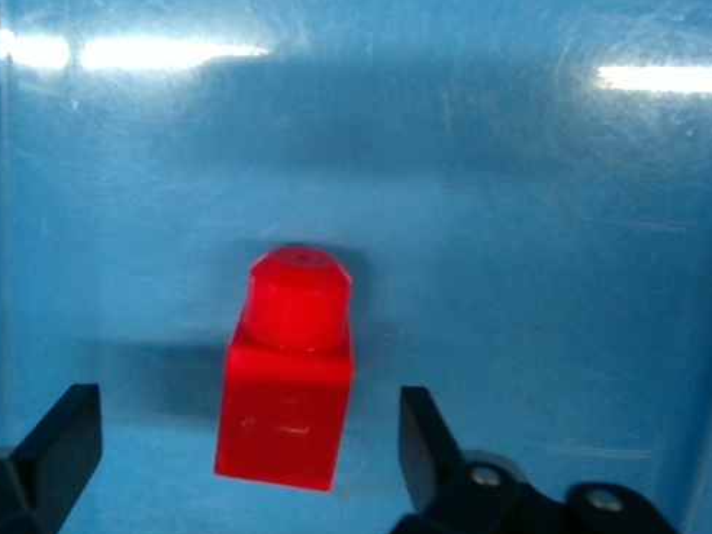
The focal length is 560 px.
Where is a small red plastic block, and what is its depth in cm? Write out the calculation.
Pixel: (286, 373)
Endpoints: (271, 484), (307, 249)
Size in pixels = sqrt((307 - 271)**2 + (484 - 249)**2) = 238 px
True size ~ 6.1 cm
Distance = focal length * true size / size in pixels = 560 * 6.1 / 238 = 14.4 cm
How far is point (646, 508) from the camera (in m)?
0.10
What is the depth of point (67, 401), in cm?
14.1
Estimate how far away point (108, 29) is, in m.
0.15
